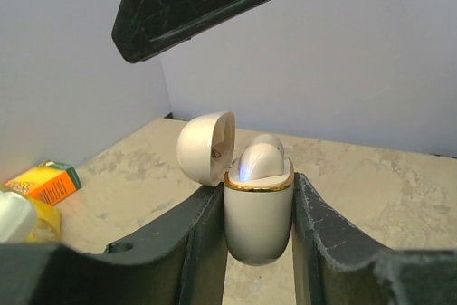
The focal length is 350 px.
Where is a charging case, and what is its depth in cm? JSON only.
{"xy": [258, 204], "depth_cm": 10.8}
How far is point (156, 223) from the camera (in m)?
0.09
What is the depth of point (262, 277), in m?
0.44
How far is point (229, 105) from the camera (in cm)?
86.7
